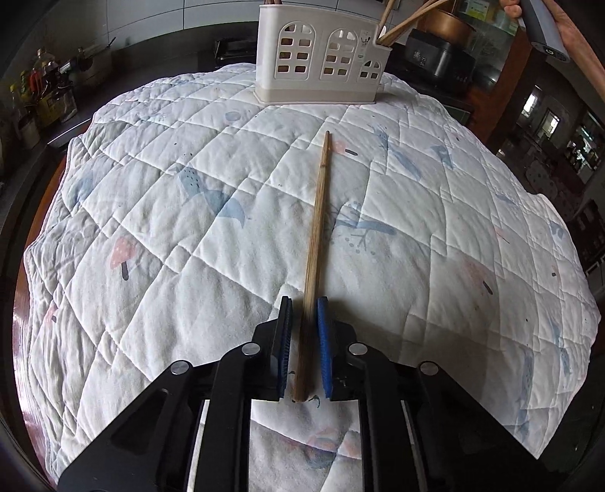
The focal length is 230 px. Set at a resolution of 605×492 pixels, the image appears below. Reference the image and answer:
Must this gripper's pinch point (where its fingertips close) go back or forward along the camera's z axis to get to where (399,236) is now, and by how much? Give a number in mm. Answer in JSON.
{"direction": "forward", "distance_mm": 38}

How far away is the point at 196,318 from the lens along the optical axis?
116 mm

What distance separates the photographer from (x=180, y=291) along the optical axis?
12.3cm

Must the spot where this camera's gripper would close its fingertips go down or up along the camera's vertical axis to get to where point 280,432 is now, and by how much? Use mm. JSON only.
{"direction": "down", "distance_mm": 59}

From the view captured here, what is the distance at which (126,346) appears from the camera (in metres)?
0.10

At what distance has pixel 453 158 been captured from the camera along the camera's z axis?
0.878 ft

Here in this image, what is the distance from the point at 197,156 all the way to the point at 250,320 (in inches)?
6.33

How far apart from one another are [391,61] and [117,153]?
121.9 centimetres

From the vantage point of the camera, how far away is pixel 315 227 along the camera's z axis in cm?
15.7

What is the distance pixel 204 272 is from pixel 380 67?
0.36 metres

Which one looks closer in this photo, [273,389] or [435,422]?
[435,422]

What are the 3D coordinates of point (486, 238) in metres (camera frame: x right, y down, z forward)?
(0.186, -0.007, 0.186)

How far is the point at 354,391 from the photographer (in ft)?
0.22

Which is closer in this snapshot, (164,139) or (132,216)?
(132,216)

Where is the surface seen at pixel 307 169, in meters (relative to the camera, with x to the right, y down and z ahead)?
(0.002, -0.065, 0.196)

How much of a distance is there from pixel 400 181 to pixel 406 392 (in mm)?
193

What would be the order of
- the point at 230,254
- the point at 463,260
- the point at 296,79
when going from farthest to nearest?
the point at 296,79 > the point at 463,260 > the point at 230,254

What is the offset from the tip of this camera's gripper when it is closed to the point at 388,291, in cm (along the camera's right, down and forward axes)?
(5.4, -0.5, 1.0)

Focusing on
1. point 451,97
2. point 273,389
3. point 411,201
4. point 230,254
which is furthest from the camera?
point 451,97

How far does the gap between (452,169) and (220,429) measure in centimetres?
32.8

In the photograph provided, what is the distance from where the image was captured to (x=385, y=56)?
251 mm

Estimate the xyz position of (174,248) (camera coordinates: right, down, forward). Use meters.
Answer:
(-0.087, 0.002, 0.139)

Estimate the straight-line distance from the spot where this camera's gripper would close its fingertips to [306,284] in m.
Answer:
0.01

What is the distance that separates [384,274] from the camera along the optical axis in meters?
0.15

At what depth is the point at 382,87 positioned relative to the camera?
0.40 metres

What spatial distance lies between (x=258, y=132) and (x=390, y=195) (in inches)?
5.86

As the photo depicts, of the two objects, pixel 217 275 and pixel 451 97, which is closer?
pixel 217 275
